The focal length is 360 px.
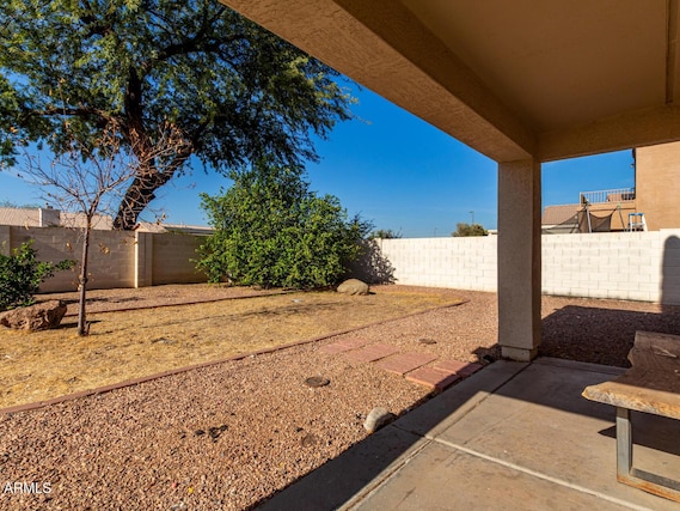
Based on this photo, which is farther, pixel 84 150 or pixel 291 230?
pixel 291 230

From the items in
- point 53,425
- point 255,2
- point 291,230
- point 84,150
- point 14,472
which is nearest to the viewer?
point 255,2

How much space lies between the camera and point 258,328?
224 inches

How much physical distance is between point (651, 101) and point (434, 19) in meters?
2.37

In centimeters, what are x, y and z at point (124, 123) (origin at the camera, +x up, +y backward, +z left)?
(415, -1156, 678)

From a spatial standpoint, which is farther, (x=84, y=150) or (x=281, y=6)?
(x=84, y=150)

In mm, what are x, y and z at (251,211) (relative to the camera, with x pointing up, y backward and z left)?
(1366, -11246, 2733)

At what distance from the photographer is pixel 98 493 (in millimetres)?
1827

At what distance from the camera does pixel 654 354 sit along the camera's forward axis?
234 cm

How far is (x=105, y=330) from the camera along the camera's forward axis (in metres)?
5.31

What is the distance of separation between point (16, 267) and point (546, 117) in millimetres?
8689

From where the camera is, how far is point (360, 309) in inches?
298

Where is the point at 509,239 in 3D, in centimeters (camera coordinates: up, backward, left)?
(16, -376, -179)

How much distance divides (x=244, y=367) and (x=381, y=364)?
143cm

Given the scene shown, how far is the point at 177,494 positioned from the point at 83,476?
0.58 m

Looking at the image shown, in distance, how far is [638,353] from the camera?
2371 millimetres

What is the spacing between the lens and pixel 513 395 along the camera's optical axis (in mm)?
2892

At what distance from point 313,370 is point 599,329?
14.5 feet

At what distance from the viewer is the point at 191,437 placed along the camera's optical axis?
2.37m

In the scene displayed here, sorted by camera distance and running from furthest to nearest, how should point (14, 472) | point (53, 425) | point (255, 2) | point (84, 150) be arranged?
1. point (84, 150)
2. point (53, 425)
3. point (14, 472)
4. point (255, 2)

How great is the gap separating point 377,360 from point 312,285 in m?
7.08

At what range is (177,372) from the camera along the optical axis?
355 centimetres

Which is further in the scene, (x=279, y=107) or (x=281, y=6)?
(x=279, y=107)
